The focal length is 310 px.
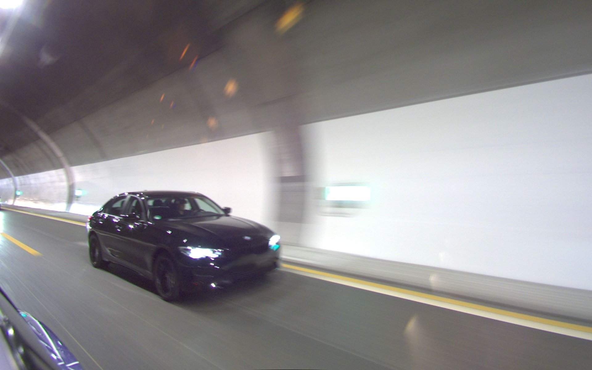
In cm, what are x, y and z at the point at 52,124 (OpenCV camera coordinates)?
(-1367, -332, 1761)

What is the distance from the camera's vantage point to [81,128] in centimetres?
1597

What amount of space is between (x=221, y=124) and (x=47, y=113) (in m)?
13.5

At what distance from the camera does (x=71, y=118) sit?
15860 millimetres

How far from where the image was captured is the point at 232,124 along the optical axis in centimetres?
924

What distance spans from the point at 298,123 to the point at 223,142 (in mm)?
3112

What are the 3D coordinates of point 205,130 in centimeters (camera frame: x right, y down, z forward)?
(-284, -172, 1016)

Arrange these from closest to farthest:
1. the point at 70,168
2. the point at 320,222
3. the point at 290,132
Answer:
the point at 320,222 → the point at 290,132 → the point at 70,168

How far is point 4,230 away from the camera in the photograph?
12.0 meters

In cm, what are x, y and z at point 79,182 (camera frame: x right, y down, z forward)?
(-1383, -8, 2004)

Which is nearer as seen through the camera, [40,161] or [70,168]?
[70,168]

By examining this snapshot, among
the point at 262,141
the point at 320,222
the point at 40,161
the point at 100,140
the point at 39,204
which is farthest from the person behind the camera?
the point at 39,204

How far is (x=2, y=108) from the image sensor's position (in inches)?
759

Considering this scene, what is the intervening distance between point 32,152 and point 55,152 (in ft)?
16.8

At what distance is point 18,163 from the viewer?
28.9 meters

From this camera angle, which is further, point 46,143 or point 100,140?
point 46,143

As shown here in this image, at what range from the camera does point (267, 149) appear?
8.67m

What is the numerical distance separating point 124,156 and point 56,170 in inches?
482

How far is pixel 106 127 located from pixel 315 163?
1157 centimetres

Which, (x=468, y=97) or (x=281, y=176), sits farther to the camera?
(x=281, y=176)

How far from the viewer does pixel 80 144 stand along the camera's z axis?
17.4 meters

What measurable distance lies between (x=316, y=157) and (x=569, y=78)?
15.5 ft

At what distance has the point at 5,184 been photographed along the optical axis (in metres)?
37.8
